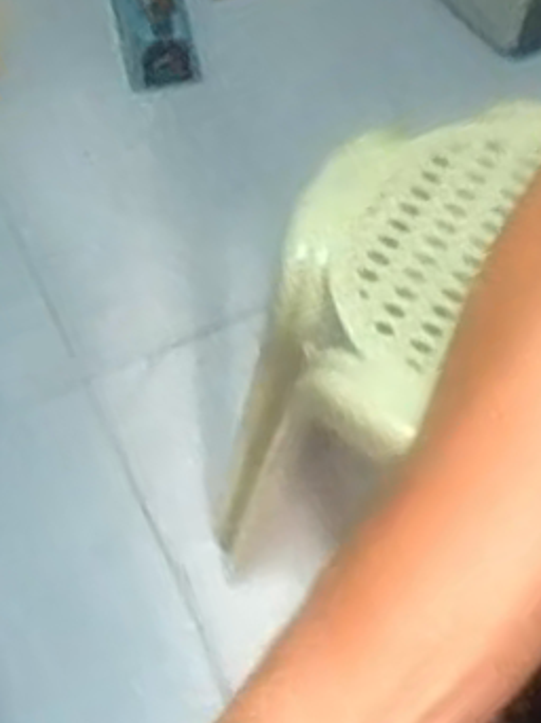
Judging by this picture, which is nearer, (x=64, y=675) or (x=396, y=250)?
(x=396, y=250)

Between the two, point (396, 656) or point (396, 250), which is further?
point (396, 250)

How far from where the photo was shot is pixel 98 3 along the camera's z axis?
161.0 cm

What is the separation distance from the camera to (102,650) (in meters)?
1.252

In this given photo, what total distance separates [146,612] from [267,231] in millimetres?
465

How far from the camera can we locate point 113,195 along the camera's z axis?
1507 millimetres

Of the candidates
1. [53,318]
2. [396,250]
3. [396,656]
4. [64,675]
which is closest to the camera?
[396,656]

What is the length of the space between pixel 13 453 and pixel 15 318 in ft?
0.511

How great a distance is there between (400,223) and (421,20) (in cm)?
82.8

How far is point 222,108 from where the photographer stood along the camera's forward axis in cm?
157.4

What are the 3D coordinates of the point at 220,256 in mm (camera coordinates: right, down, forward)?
(-55, -116, 1491)

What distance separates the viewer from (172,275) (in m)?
1.470

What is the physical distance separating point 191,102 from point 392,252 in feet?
2.170

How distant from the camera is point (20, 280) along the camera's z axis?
1439 millimetres

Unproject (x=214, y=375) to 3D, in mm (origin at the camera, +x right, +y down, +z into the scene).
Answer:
(-59, 14, 1427)

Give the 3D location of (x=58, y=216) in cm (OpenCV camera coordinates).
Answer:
(-23.5, -16.0, 148.3)

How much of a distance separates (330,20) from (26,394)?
0.650 m

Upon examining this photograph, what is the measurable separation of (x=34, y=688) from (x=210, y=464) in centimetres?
28.8

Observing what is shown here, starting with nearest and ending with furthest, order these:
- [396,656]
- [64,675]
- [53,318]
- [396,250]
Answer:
[396,656] < [396,250] < [64,675] < [53,318]

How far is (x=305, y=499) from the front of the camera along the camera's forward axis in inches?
53.42

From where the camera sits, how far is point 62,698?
1.220 m

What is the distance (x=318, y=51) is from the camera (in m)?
1.663
